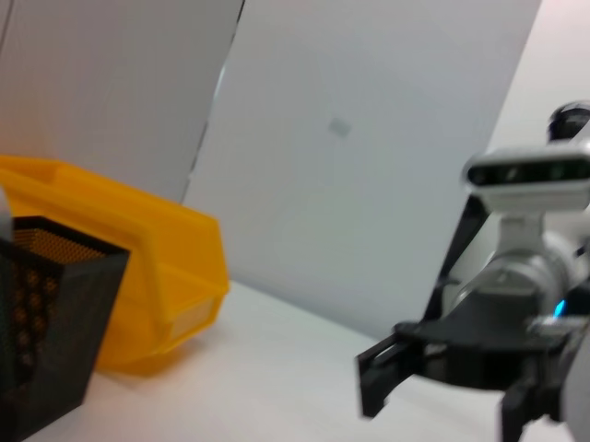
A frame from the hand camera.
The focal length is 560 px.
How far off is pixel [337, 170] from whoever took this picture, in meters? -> 0.815 meters
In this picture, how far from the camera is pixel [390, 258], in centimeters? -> 80.6 centimeters
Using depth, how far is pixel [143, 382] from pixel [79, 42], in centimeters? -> 33.5 centimeters
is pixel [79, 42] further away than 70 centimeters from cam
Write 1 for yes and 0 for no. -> 0
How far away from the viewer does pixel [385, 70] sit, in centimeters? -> 79.4 centimeters
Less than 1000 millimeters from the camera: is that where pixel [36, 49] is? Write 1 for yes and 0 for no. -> 1
